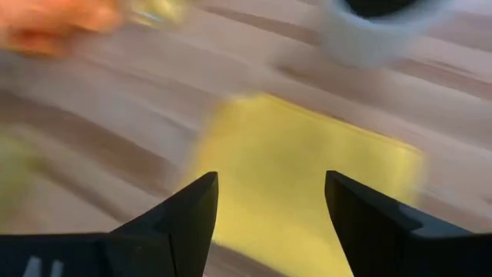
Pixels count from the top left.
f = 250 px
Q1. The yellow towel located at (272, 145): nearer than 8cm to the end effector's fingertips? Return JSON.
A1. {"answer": false}

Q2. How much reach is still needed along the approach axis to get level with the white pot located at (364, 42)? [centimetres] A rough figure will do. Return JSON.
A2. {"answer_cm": 13}

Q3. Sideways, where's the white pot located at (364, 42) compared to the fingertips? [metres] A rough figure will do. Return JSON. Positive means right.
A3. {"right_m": 0.09}

